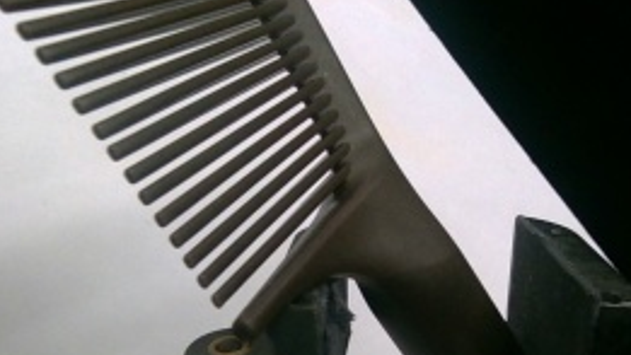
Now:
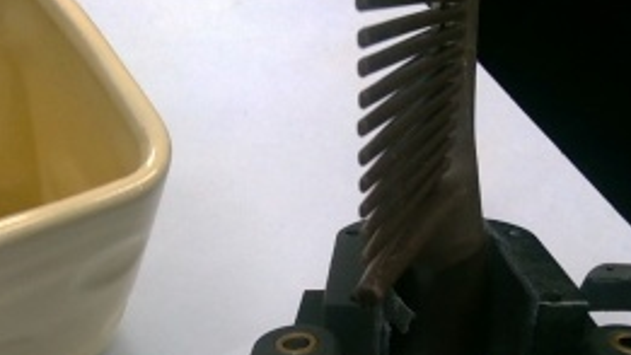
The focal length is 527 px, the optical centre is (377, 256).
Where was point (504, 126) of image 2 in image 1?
[465, 125]
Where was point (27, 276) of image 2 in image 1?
out of view
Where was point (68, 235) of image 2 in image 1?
out of view
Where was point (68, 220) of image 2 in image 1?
out of view
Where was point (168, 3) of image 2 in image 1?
out of view
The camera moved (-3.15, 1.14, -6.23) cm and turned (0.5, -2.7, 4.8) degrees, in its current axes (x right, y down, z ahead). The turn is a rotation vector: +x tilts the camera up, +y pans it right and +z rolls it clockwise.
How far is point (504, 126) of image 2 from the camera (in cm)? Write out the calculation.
Same point in image 1: (465, 125)
Lens distortion: small
Corrected for the turn = (465, 125) rotated by (-0.5, 2.7, -4.8) degrees = (479, 121)
Parallax in x = 479 − 504 = -25 px
Pixels from centre = 479 − 377 = 102 px
Depth = (focal length × move right − pixels from centre × move ahead) ÷ parallax = (527 × (-3.15) − 102 × (-6.23)) ÷ (-25) = (-1660.05 − (-635.46)) ÷ (-25) = -1024.59 ÷ (-25) = 41.0 cm
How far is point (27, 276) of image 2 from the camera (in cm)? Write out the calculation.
Same point in image 1: out of view, so can't triangulate
Estimated depth ≈ 10.8 cm
